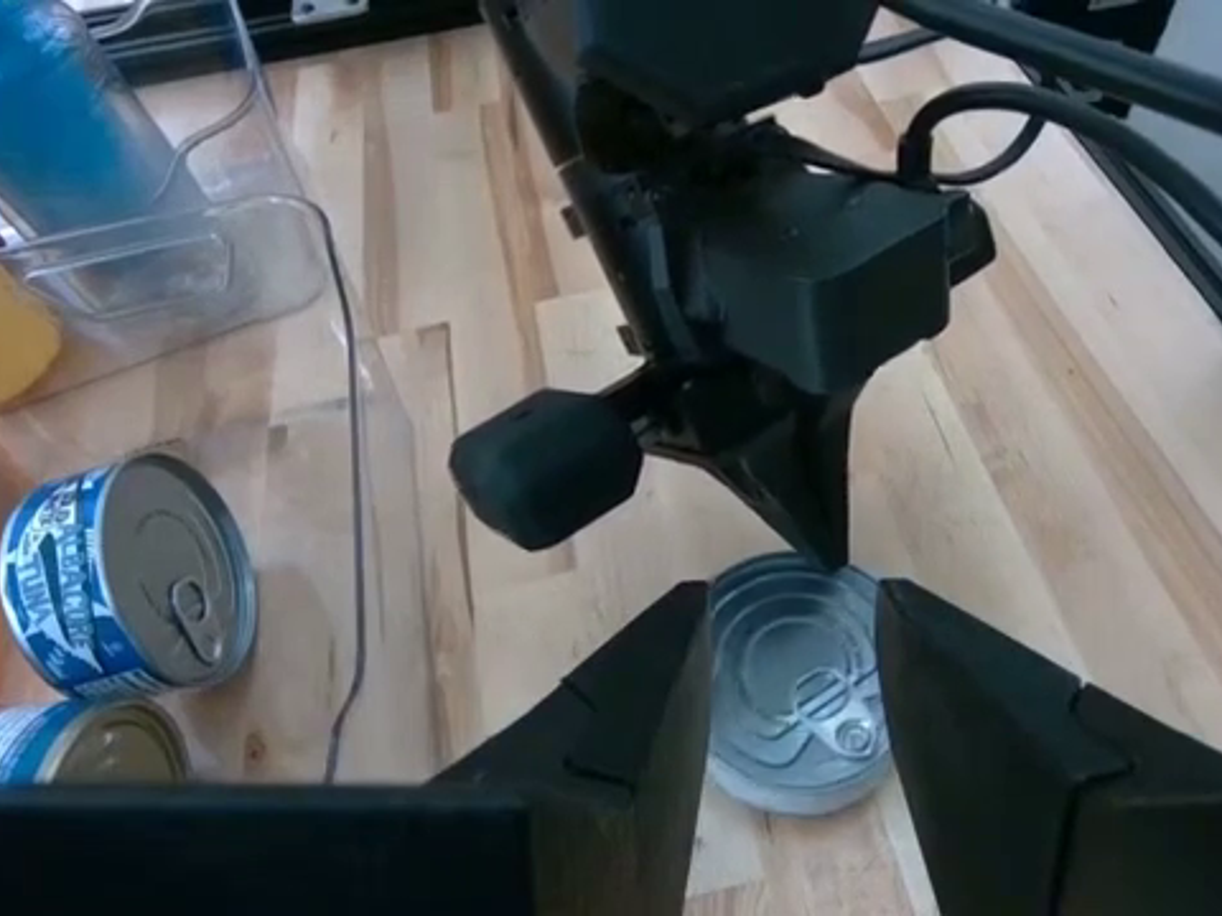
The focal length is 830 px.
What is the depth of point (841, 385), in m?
0.20
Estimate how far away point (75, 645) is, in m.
0.25
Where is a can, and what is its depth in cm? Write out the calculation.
Pixel: (123, 563)
Endpoints: (9, 619), (243, 549)
Size in pixels = √((243 - 9)² + (619 - 549)²) = 244 px
True size ≈ 8.2 cm
Distance from the camera = focal length · true size / size in pixels = 830 · 8.2 / 244 = 27.9 cm
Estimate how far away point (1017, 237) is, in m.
0.43
